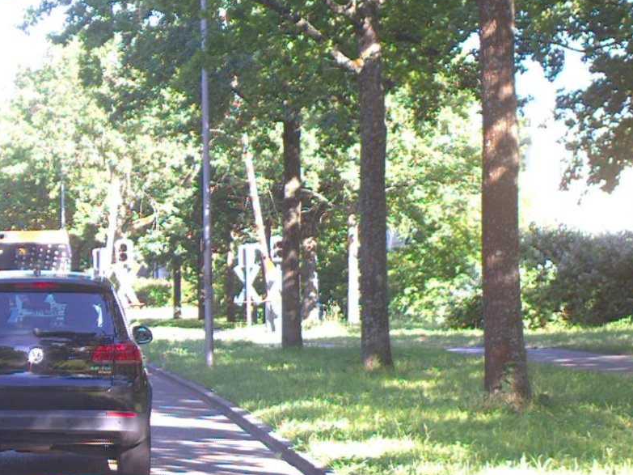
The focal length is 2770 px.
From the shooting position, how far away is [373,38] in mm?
41132

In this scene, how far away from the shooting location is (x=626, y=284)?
70.3m

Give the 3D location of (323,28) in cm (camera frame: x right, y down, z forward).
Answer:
(10, -311, 4179)

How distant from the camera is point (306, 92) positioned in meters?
44.8

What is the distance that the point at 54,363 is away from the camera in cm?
2069

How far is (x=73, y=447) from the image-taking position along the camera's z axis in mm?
20934

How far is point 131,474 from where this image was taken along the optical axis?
22.3 meters

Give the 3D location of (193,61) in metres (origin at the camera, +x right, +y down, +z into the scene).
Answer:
(-2.20, -3.13, 49.89)

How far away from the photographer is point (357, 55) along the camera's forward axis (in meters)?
40.9

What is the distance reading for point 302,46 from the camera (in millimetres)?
40765

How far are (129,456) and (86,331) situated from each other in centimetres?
108

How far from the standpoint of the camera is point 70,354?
68.3 feet

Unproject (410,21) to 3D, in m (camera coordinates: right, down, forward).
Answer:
(1.36, -3.13, 40.71)
